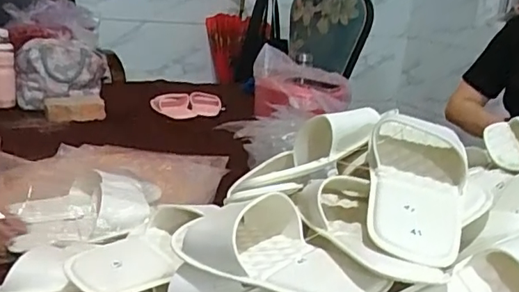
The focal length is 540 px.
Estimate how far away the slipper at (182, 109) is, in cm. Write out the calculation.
Edges: (151, 107), (221, 102)
Physical span across the line of sight ≈ 22.9 cm
Span in pixels = √((221 - 151)² + (107 - 102)²) = 70 px
Distance = focal length · physical span / span in pixels = 540 · 22.9 / 70 = 176.7 cm
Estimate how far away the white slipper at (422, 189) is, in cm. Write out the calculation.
Edges: (417, 118), (417, 263)
Physical span across the line of sight ≈ 13.8 cm
Span in pixels = 263 - 118 = 145 px
Distance = focal length · physical span / span in pixels = 540 · 13.8 / 145 = 51.4 cm
